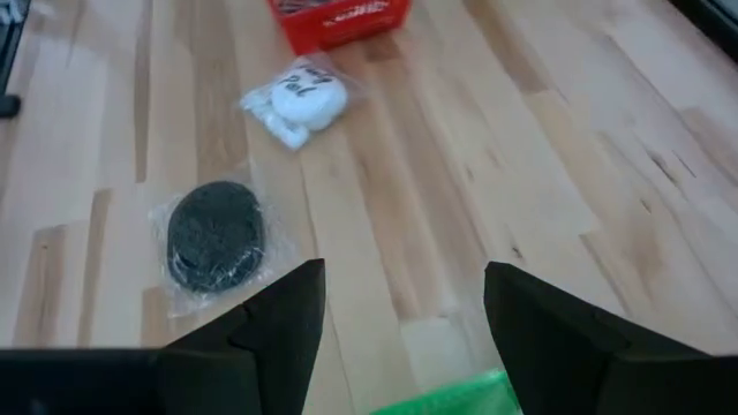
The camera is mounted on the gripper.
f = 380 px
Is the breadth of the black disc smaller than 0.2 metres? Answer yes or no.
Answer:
Yes
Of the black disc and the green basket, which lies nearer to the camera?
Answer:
The green basket
